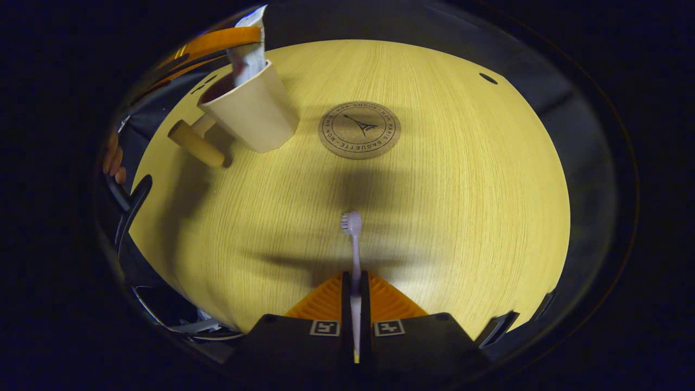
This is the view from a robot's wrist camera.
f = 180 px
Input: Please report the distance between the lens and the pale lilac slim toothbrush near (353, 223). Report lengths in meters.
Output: 0.146 m.
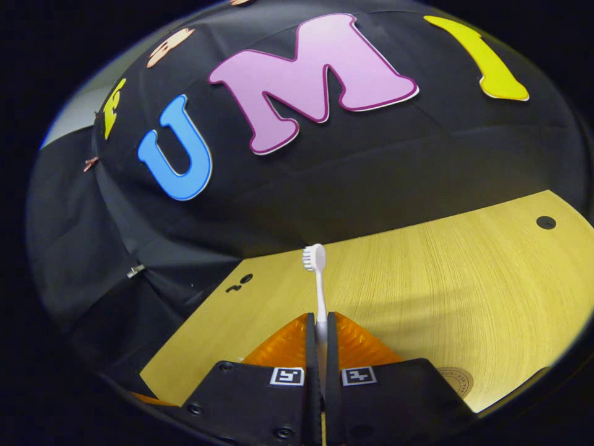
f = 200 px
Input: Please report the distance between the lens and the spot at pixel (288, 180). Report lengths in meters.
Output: 0.446 m.
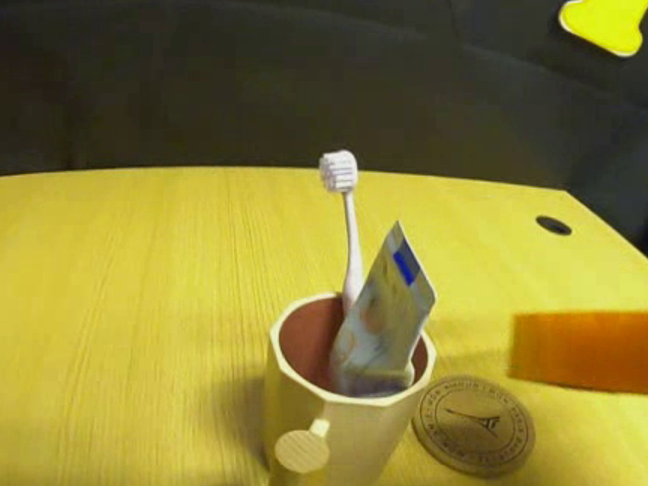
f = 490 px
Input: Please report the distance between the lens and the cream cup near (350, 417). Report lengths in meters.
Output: 0.195 m.
